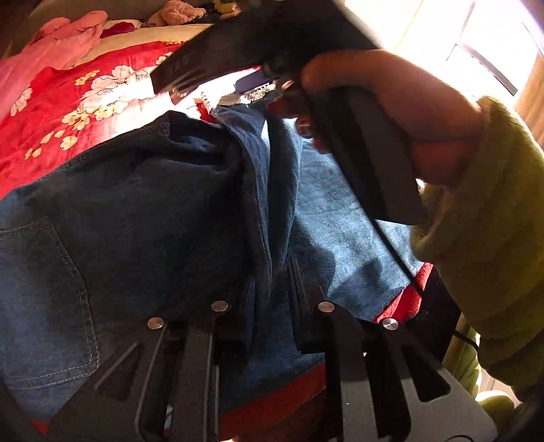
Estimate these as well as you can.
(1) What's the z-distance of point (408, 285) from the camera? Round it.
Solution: ~18 cm
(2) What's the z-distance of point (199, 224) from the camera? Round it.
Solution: ~11 cm
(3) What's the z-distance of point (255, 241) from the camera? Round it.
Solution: ~11 cm
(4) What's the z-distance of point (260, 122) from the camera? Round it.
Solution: ~16 cm
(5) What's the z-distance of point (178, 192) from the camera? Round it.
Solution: ~11 cm
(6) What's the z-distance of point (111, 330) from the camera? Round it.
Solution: ~7 cm
